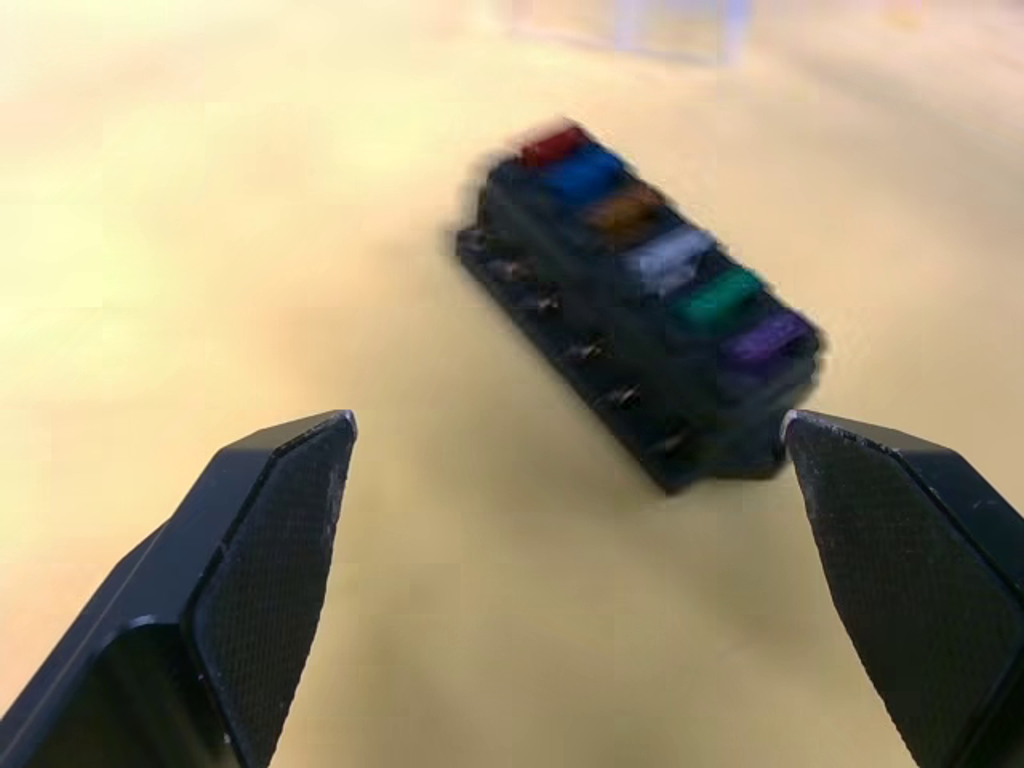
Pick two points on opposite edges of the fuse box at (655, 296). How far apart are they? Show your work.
Actual span ≈ 4.9 cm
Edges: (570, 382), (714, 238)
Span in pixels = √((714 − 570)² + (382 − 238)²) = 204 px
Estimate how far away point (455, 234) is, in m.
0.188
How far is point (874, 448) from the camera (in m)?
0.079
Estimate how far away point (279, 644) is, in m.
0.071
